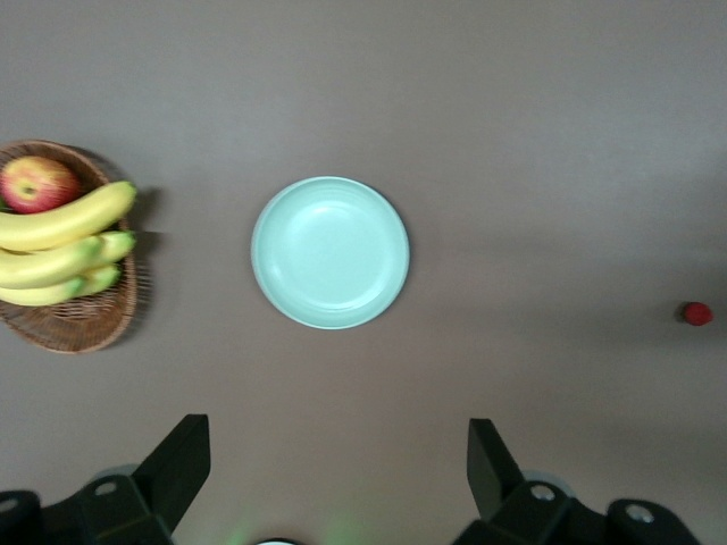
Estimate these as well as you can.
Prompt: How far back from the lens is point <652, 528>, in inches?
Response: 4 inches

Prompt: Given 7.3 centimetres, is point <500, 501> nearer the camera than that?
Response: No

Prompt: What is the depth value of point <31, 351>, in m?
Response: 0.63 metres

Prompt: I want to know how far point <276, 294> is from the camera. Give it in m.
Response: 0.58 metres

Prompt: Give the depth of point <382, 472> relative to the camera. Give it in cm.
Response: 66 centimetres

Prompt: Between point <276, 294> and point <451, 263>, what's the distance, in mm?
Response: 236 millimetres

